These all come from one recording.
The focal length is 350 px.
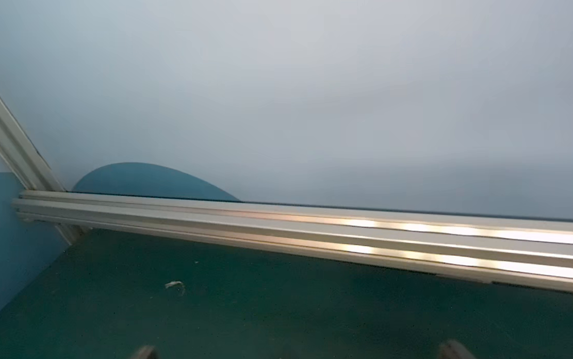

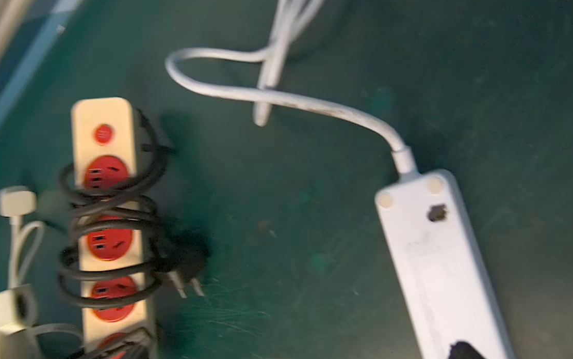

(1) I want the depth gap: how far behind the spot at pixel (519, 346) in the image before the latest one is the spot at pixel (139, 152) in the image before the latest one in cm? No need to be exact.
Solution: 18cm
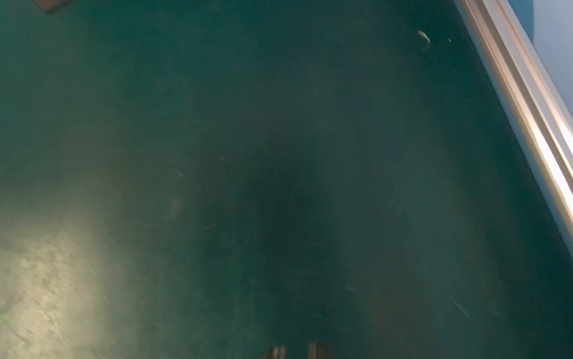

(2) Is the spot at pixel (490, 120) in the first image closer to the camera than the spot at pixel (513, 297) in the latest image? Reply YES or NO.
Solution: YES
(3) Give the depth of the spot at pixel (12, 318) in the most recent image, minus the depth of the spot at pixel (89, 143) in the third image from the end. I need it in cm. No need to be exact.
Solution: -18cm
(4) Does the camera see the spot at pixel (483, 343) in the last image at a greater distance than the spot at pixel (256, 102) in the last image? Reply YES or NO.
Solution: NO
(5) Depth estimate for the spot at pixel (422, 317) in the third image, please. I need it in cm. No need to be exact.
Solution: 33cm
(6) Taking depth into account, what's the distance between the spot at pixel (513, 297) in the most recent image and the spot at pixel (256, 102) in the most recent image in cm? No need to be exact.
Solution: 33cm
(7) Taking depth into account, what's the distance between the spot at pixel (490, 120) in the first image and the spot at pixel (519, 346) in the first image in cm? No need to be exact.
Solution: 16cm
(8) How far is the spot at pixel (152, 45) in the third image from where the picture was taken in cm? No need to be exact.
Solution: 43cm
